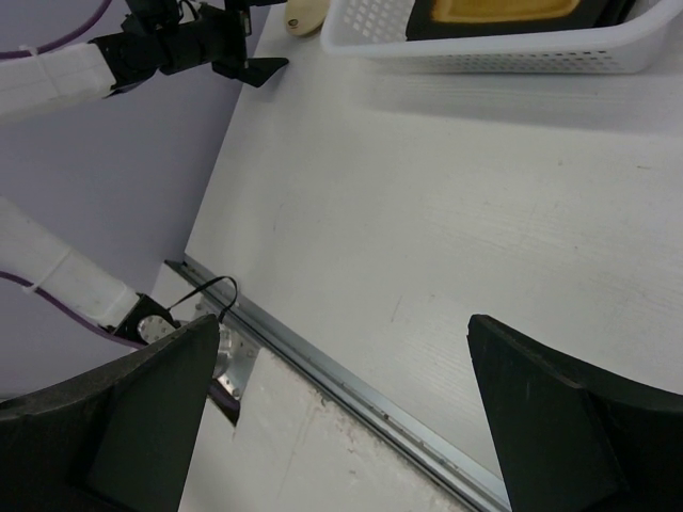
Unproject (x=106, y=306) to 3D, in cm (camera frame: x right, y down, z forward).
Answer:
(-29.0, 5.8, 50.3)

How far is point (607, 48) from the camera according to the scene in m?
0.262

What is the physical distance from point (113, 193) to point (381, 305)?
0.570 m

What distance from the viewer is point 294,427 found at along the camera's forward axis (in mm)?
503

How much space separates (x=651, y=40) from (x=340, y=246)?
0.349 metres

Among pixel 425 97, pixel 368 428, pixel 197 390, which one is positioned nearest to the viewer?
pixel 197 390

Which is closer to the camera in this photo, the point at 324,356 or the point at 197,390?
the point at 197,390

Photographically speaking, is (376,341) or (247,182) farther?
(247,182)

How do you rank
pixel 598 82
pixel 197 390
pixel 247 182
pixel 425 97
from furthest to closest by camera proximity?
pixel 247 182, pixel 425 97, pixel 598 82, pixel 197 390

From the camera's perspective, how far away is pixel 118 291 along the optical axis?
0.514 meters

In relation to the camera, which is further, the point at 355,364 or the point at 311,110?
the point at 311,110

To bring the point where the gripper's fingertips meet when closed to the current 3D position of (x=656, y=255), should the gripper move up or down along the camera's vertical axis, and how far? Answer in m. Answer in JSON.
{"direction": "up", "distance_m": 0.026}

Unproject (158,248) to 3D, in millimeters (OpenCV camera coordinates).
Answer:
(-376, -22, 834)

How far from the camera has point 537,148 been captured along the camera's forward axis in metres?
0.378

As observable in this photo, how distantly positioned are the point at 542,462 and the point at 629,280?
0.892 feet

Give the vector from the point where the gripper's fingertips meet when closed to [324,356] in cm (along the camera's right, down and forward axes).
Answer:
(-2.4, 9.3, 35.2)

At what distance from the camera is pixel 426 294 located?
424 mm

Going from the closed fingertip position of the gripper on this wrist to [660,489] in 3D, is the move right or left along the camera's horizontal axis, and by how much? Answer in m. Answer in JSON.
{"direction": "right", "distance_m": 0.048}

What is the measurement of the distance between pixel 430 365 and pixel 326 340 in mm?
147

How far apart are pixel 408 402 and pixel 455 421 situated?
5.2 centimetres

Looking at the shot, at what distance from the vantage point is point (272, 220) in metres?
0.638

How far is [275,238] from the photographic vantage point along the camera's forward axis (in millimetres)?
622

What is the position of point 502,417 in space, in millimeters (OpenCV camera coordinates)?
(44, 45, 117)

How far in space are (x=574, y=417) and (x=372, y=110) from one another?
1.672 feet

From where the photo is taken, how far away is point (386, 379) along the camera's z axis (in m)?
0.433

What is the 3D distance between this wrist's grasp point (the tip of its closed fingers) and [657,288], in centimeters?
26.7

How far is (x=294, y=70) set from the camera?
69.2 cm
